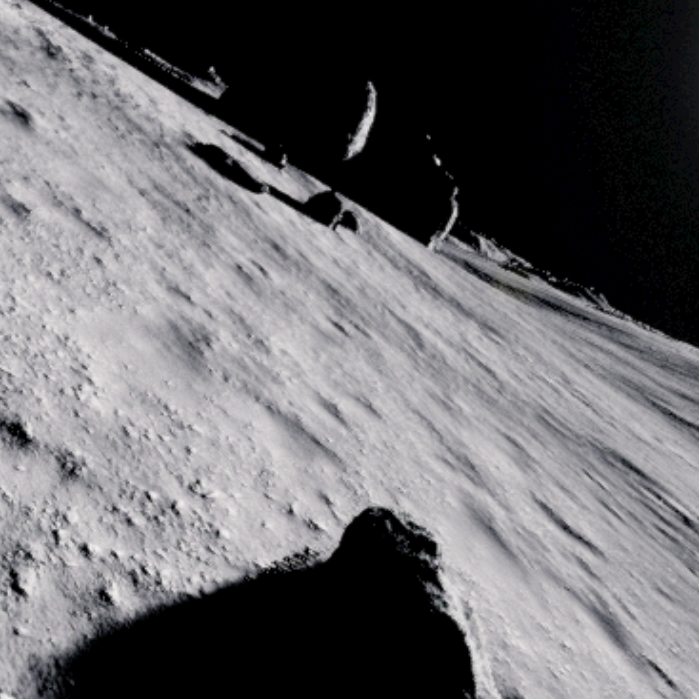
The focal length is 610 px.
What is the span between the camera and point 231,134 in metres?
28.6

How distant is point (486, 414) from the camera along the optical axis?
1294 cm

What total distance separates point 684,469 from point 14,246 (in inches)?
943

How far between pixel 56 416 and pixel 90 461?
1.52 feet

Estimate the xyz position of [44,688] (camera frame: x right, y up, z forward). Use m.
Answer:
(-1.29, -1.45, 2.74)

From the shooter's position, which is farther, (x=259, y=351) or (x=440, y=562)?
(x=259, y=351)

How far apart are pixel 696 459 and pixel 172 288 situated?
86.0 ft

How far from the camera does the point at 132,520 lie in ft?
12.9

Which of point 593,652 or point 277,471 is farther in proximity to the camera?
point 593,652

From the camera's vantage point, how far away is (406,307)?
19322 millimetres

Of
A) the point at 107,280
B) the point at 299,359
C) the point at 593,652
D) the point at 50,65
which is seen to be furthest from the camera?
the point at 50,65

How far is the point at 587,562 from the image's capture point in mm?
8395

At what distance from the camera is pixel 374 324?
1384 centimetres

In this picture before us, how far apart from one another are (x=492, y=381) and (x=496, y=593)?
37.6 ft

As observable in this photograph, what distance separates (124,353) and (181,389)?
597 millimetres

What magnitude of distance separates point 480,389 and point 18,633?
1306 cm

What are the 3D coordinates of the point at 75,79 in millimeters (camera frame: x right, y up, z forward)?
(-6899, 6885, 16094)

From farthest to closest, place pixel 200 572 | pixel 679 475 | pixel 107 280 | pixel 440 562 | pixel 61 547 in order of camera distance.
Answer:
pixel 679 475
pixel 107 280
pixel 440 562
pixel 200 572
pixel 61 547

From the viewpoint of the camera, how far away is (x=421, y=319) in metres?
19.3

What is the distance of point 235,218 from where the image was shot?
14.3 meters

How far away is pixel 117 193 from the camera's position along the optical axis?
9.93 m

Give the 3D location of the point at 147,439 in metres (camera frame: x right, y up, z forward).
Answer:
(-1.51, -0.68, 4.77)

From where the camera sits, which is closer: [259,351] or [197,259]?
[259,351]
